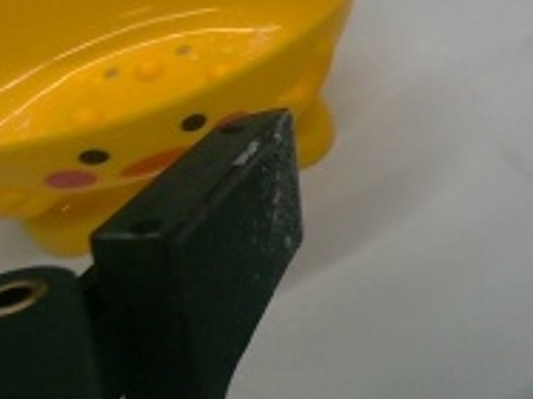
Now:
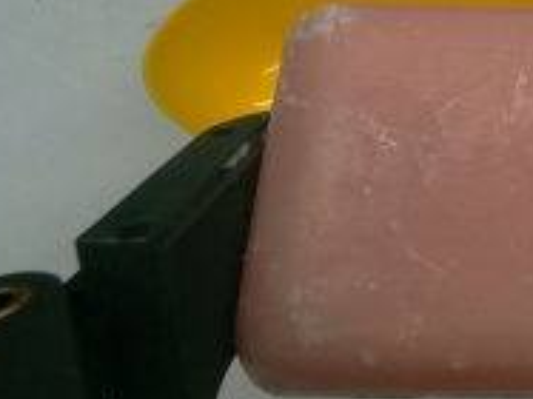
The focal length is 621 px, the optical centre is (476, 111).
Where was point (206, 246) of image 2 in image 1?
on the gripper
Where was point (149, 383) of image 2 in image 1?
on the gripper
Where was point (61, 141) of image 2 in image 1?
out of view
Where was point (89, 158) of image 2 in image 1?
out of view
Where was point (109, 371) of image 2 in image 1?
on the gripper
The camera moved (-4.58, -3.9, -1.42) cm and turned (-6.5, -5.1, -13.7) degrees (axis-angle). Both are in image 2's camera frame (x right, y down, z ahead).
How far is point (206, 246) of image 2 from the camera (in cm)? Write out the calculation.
In image 1: it moves with the camera, so can't triangulate
Estimated depth: about 6.8 cm
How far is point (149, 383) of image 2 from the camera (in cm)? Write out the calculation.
In image 1: it moves with the camera, so can't triangulate
Estimated depth: about 6.5 cm
